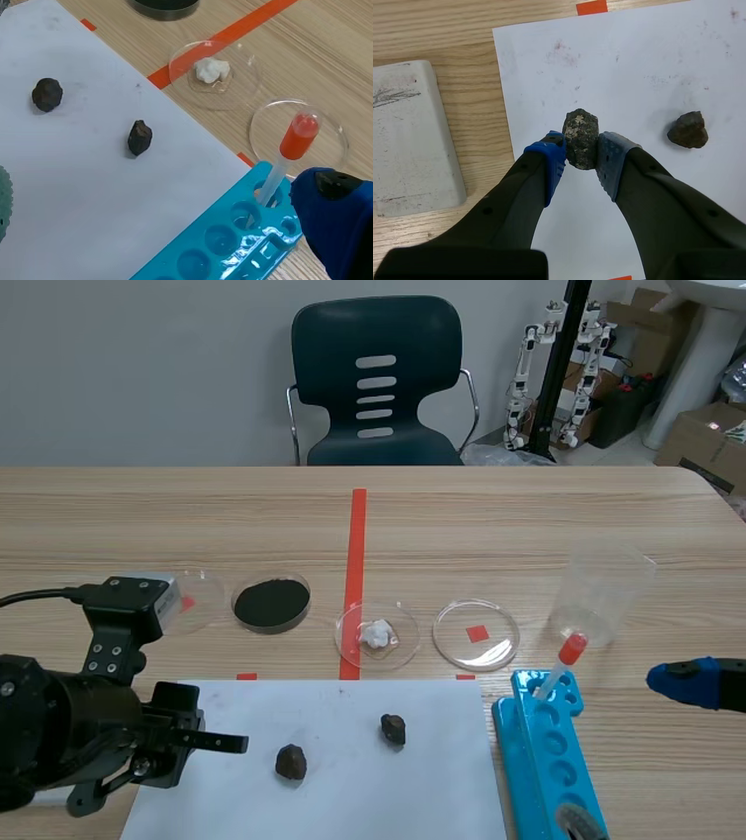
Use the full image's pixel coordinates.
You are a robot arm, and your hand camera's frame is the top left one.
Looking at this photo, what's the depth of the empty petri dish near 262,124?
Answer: Around 36.1 centimetres.
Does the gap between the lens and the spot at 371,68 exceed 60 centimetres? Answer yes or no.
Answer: No.
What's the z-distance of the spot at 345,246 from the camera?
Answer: Around 9.5 centimetres.
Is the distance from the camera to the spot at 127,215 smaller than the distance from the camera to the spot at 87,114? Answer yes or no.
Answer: Yes.
